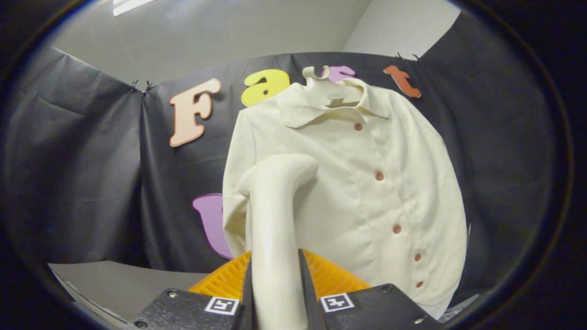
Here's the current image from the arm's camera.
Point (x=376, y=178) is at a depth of 26.5 cm.
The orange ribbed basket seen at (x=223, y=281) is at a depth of 8.5 cm.
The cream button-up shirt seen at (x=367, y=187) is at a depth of 25.9 cm.
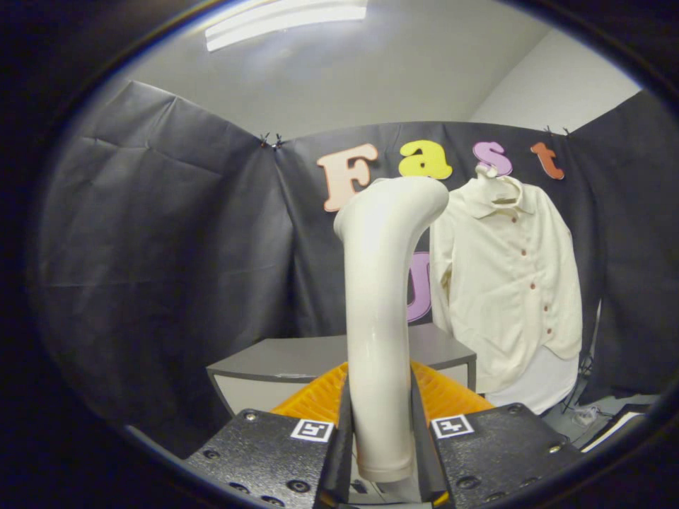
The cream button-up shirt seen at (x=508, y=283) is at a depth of 43.1 cm.
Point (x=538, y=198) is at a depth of 47.6 cm.
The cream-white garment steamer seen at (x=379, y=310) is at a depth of 11.5 cm.
